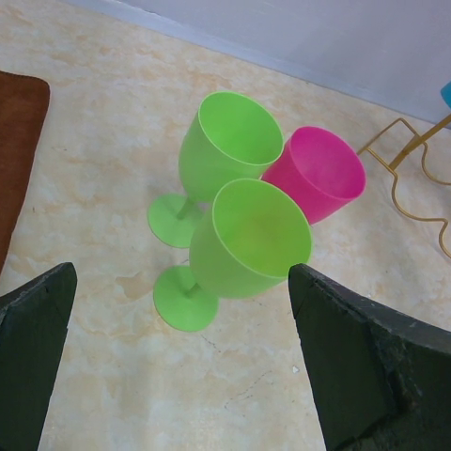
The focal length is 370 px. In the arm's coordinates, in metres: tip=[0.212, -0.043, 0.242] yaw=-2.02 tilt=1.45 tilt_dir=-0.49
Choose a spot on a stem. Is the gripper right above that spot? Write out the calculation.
Stem: pixel (185, 210)
Spot straight below the gripper: (100, 376)
Gap right in the picture ≈ 0.077 m
Gap up in the picture ≈ 0.193 m
Picture right, in the arm's axes = (cos(yaw), sin(yaw)) = (cos(-2.02), sin(-2.02)) = (-0.434, -0.901)
Picture up, in the arm's axes = (-sin(yaw), cos(yaw)) = (0.901, -0.434)
Move = gap right × picture right + gap up × picture up = 0.077 × (-0.434, -0.901) + 0.193 × (0.901, -0.434) = (0.140, -0.153) m
New position = tip + move = (0.212, -0.043) + (0.140, -0.153) = (0.352, -0.196) m
Length of the move = √(0.140² + (-0.153)²) = 0.207 m
Lined up (within 0.02 m)? 0.207 ≥ 0.02, so no
